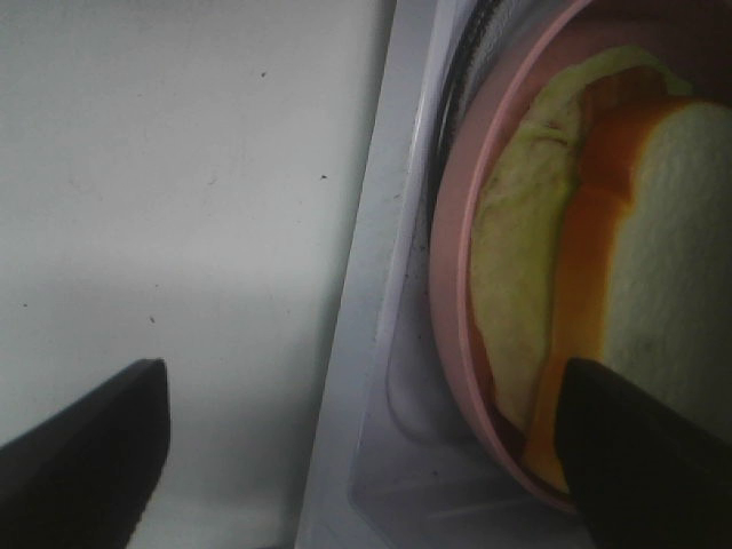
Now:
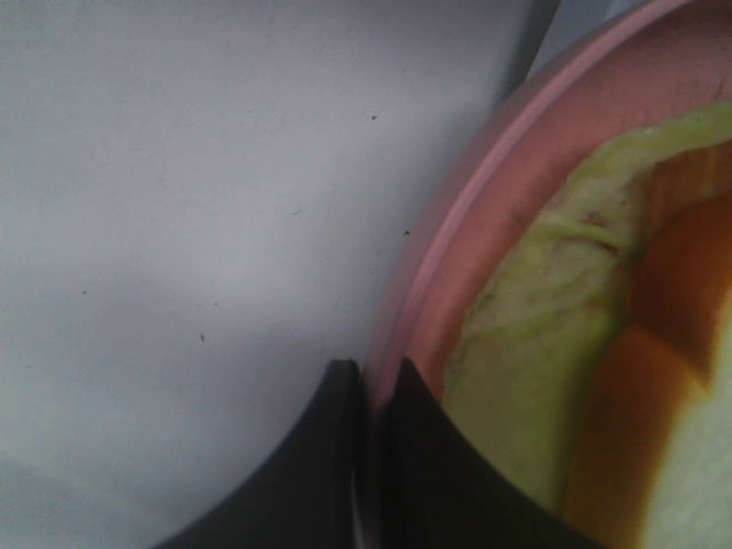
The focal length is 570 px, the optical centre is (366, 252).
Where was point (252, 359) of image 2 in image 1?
[206, 327]
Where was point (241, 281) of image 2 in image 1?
[176, 259]
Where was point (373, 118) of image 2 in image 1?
[263, 75]
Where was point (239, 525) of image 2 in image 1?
on the gripper
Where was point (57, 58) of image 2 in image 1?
out of view
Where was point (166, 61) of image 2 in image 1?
[40, 63]
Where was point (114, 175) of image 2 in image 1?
[21, 186]
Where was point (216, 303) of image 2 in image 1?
[157, 284]
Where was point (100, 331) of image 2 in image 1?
[51, 336]
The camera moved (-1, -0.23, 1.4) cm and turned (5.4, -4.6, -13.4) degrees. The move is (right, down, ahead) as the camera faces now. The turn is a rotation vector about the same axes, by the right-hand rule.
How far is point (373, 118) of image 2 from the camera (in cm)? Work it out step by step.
In image 1: (263, 75)
Lens distortion: small
With the camera's turn undone = (263, 75) rotated by (-5.4, 4.6, 13.4) degrees = (347, 120)
Disparity in x = 347 - 373 = -26 px
Pixels from centre = 347 - 366 = -19 px
Depth = (focal length · move right - pixels from centre · move ahead) / disparity = (570 · (-1) - (-19) · 1.4) / (-26) = (-570 - (-26.6)) / (-26) = -543.4 / (-26) = 20.9 cm
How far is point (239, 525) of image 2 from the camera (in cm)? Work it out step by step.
In image 1: it moves with the camera, so can't triangulate
Depth by eye ≈ 6.3 cm
